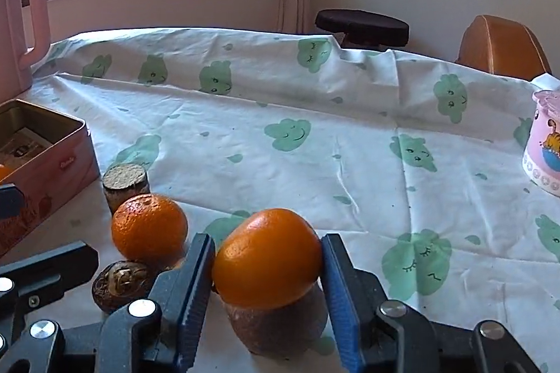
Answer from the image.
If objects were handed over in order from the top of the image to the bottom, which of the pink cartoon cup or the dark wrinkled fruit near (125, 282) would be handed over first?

The pink cartoon cup.

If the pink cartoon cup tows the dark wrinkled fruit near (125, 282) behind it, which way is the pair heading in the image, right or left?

Right.

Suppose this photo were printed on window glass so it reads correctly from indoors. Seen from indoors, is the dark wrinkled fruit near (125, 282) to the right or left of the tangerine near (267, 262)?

Left.

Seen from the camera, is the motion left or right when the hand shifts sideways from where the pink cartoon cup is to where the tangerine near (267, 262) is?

Left.

